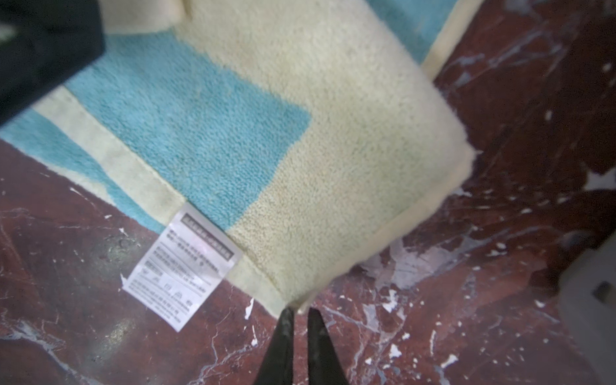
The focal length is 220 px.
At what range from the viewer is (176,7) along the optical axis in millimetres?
66

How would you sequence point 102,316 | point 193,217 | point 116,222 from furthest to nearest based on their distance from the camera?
1. point 102,316
2. point 116,222
3. point 193,217

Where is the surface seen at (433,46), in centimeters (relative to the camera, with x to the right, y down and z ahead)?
(4.1, -4.5, 7.5)

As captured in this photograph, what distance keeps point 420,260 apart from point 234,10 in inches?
4.54

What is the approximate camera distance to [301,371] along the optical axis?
133 millimetres

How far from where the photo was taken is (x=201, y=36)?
7.0 centimetres

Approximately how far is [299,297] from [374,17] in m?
0.095

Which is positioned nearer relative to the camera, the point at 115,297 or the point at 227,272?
the point at 227,272

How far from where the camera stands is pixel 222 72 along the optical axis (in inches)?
2.88

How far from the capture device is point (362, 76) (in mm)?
66

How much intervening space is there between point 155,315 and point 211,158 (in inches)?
4.26

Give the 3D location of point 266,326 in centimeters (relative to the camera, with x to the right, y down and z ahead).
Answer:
(-2.4, 7.0, 12.4)

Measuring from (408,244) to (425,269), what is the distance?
0.048 ft

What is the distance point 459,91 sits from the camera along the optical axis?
0.267ft

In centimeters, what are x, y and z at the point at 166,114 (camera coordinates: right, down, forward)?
(-5.2, -2.7, 7.9)

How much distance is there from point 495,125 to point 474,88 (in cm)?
1.5

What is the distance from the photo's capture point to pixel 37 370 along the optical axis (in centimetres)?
16.0

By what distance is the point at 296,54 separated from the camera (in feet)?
0.224

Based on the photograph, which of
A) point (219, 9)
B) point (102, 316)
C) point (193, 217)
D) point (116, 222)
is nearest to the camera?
point (219, 9)

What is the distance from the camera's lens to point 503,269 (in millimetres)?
102

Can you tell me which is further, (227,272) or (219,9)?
(227,272)

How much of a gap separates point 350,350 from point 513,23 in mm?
148

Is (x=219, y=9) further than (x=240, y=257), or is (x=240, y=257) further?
(x=240, y=257)
